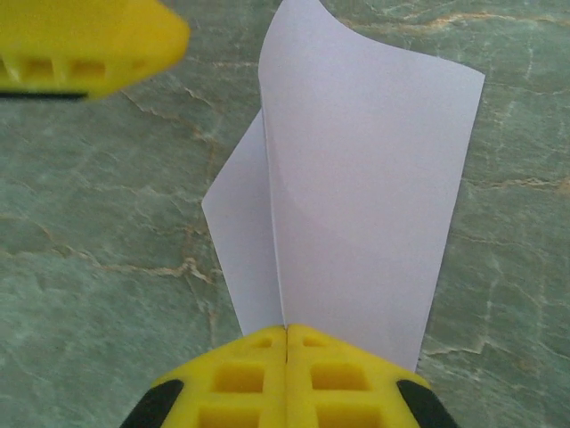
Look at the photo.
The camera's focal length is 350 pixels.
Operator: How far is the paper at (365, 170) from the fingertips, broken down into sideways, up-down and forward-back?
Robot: Right 3.2 cm, up 2.4 cm, forward 6.9 cm.
